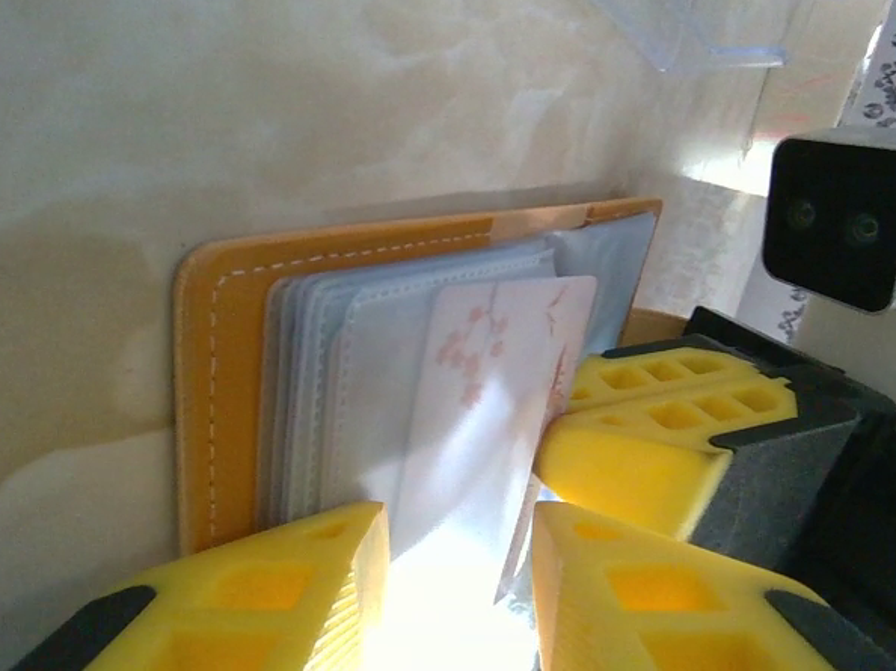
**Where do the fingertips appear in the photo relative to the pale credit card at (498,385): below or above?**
Below

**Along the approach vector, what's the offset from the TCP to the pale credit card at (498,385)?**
1.0 inches

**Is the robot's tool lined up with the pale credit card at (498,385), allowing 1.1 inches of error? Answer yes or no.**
Yes

